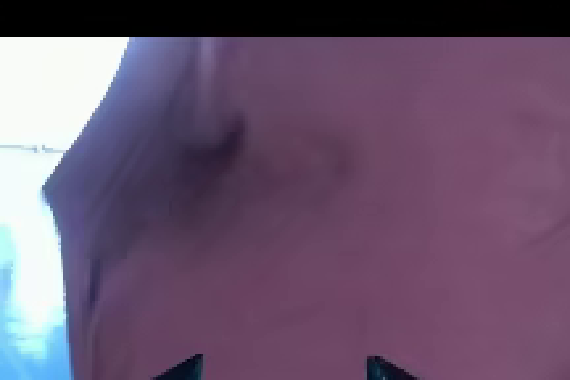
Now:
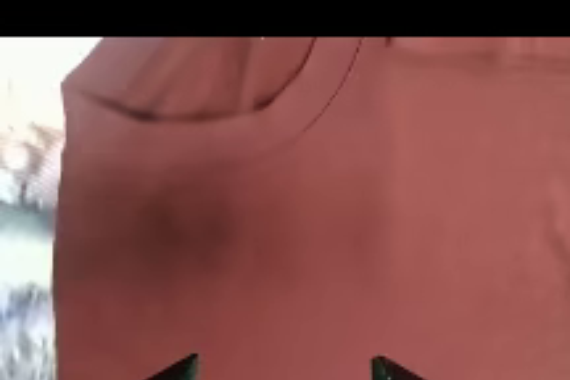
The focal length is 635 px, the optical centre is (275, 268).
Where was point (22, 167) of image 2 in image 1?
out of view
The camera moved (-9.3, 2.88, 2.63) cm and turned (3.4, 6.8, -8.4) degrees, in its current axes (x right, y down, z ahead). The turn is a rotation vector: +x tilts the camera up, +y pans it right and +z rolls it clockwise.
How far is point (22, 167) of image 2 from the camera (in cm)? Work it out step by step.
In image 1: out of view, so can't triangulate
Depth by eye ~ 24.9 cm
